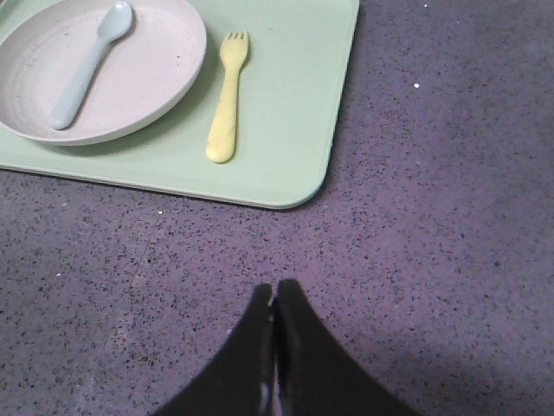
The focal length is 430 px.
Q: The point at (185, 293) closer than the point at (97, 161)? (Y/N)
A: Y
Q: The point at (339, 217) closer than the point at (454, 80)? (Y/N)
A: Y
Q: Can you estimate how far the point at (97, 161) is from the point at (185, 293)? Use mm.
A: 140
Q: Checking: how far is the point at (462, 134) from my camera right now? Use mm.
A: 336
